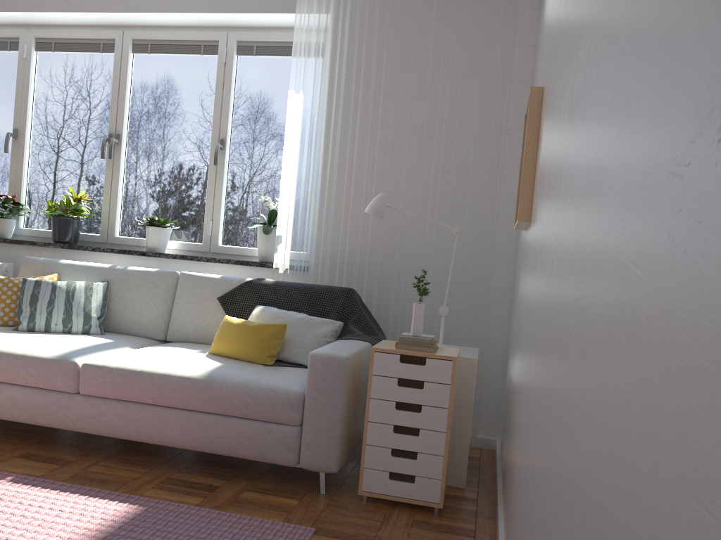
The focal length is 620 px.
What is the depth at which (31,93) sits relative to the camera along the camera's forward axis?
4.41 meters

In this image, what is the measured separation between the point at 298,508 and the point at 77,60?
354 cm

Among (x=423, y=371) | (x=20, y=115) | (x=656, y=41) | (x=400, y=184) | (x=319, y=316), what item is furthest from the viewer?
(x=20, y=115)

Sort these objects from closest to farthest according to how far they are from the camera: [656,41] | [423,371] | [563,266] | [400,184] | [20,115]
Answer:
[656,41]
[563,266]
[423,371]
[400,184]
[20,115]

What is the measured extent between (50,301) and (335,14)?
7.45 ft

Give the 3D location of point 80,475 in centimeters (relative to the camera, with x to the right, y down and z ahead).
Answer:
(-116, 81, 259)

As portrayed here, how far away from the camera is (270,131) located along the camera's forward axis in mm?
4066

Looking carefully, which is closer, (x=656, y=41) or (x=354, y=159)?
(x=656, y=41)

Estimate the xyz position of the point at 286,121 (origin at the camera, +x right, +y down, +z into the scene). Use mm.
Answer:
(-442, -946, 3713)

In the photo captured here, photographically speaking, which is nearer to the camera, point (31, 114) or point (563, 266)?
point (563, 266)

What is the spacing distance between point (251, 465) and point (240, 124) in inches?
89.0

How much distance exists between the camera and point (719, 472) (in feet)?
1.08

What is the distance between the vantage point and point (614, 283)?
659mm

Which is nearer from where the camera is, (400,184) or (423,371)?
(423,371)

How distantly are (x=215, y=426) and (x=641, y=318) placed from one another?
2.37 metres

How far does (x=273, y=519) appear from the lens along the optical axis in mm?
2322

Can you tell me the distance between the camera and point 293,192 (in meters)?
3.71

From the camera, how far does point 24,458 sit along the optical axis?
2732 mm

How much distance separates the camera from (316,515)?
240 centimetres

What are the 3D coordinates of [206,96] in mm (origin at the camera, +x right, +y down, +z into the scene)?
(-1024, -1228, 4156)

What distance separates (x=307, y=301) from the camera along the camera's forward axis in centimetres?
337

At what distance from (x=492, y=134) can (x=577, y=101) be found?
92.9 inches

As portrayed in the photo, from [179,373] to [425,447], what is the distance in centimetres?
110
